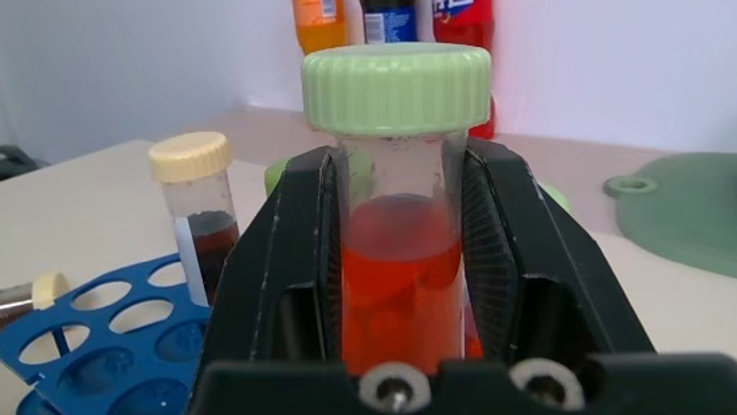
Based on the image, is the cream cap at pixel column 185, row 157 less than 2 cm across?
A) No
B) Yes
A
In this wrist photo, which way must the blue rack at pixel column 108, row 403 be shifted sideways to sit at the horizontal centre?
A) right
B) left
A
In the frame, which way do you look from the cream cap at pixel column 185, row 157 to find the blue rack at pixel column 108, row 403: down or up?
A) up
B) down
B
